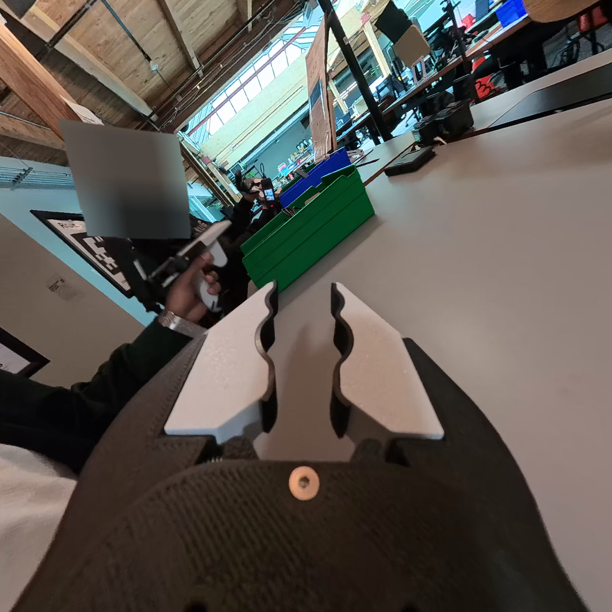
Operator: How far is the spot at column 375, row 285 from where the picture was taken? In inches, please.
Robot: 12.8 in
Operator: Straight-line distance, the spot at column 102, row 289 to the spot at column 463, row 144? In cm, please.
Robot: 443.7 cm
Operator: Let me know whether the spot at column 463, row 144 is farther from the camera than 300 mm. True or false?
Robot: true
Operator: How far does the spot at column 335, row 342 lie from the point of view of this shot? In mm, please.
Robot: 117 mm
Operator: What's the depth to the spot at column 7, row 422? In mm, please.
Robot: 290 mm
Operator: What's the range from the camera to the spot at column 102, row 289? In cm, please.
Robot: 360.7 cm
